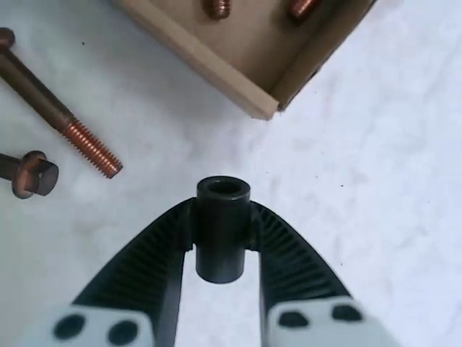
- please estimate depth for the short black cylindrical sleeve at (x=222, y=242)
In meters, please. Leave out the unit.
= 0.113
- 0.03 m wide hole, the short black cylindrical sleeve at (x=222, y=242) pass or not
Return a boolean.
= True
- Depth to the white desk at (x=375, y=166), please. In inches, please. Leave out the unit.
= 6.1
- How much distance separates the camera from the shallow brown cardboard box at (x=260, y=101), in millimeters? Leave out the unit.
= 101
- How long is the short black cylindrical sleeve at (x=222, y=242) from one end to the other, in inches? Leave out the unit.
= 1.5
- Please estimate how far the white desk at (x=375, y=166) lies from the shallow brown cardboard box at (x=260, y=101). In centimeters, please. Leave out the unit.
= 8.2
